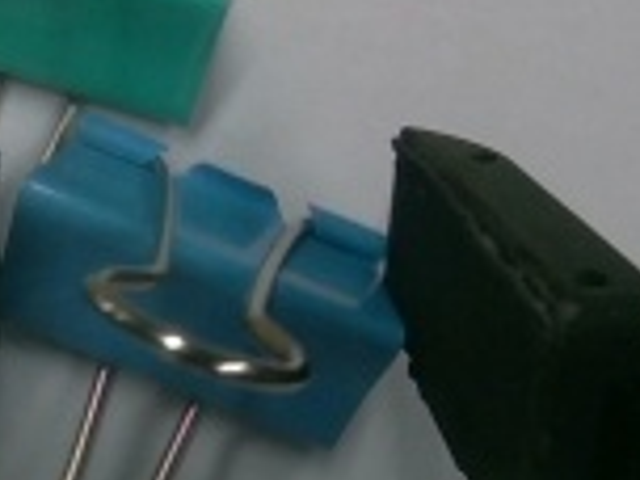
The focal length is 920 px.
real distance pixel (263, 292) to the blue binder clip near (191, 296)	0.7 centimeters
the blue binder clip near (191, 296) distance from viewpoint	8.9 centimeters
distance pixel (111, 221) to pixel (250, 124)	4.5 centimeters
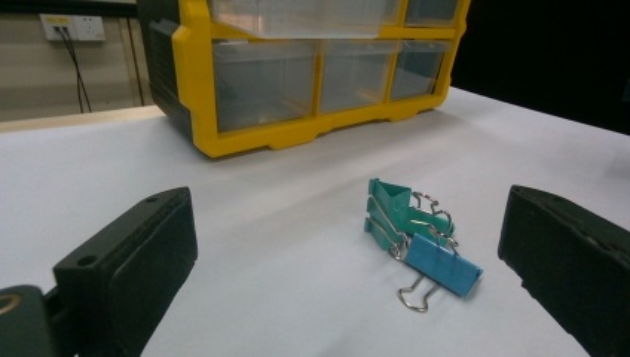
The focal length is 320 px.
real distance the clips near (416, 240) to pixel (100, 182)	24.7 centimeters
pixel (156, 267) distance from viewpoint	7.1 centimeters
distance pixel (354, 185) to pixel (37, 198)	24.7 centimeters
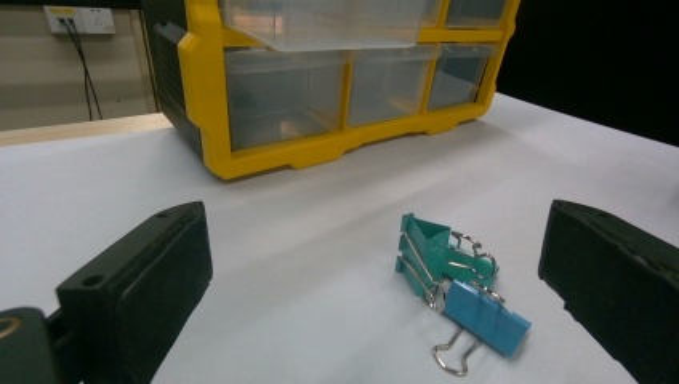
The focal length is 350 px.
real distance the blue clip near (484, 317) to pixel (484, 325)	0.4 centimeters
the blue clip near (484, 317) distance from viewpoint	18.2 centimeters
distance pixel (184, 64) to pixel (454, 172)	25.9 centimeters
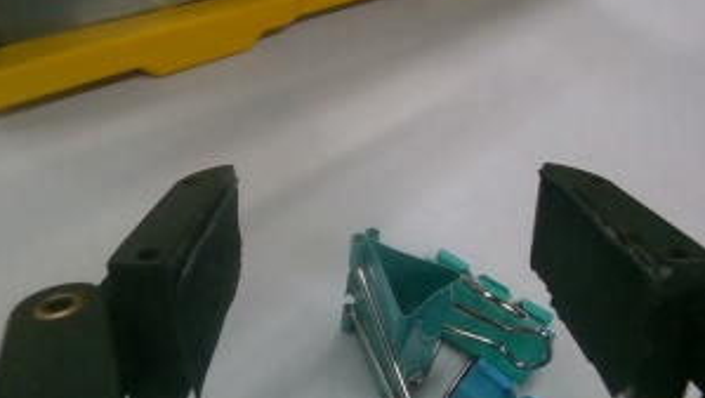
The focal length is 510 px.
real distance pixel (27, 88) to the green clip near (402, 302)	16.3 centimeters
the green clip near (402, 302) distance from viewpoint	13.3 centimeters
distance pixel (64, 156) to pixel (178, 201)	13.0 centimeters
